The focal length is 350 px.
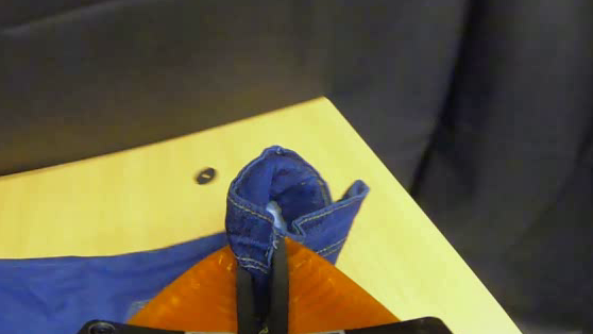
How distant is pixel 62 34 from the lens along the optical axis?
0.762ft

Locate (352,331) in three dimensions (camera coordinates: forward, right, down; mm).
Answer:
(83, 16, 52)

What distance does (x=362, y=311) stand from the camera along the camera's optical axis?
0.096 m

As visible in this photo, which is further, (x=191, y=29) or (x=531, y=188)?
(x=531, y=188)

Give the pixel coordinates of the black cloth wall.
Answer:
(527, 19)

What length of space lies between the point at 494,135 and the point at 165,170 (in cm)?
50.4

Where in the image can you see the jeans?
(277, 205)

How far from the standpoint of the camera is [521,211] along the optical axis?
47.9 centimetres

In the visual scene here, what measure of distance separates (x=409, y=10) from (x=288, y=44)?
0.595ft

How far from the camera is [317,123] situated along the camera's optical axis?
18.77 inches

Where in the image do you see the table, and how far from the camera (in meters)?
[102,205], 0.392 meters

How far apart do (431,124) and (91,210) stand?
58.9 centimetres

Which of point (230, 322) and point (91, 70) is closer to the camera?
point (230, 322)

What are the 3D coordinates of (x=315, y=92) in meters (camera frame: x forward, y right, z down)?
(0.458, 0.027, -0.116)

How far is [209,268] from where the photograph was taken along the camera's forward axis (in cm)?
11.8

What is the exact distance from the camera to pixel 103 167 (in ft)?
1.419

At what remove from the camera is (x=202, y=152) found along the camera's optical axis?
0.449 metres

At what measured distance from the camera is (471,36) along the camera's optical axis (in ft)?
1.487

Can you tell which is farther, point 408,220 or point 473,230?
point 473,230

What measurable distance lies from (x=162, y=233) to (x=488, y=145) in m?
0.505
